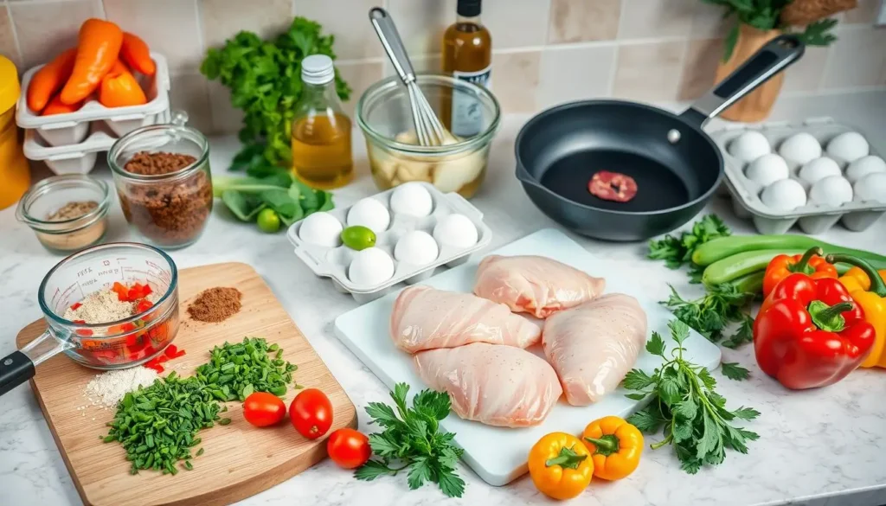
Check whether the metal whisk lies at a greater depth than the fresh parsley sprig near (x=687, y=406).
Yes
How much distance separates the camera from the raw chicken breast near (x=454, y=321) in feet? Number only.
4.4
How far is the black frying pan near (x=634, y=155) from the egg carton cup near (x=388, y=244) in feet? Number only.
1.2
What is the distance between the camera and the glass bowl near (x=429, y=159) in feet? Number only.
5.0
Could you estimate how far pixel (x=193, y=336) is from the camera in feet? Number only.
4.5
